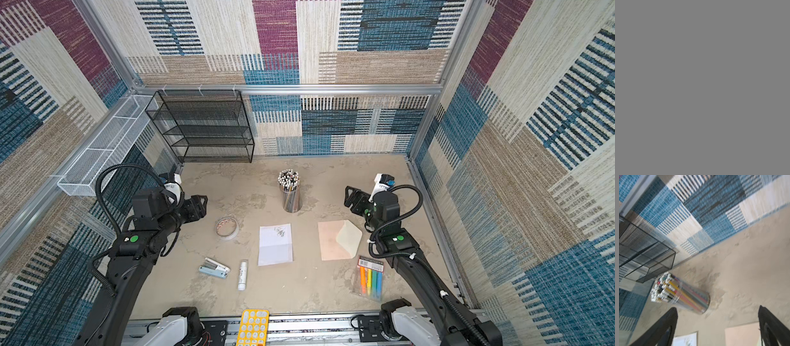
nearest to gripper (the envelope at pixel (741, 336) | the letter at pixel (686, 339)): envelope
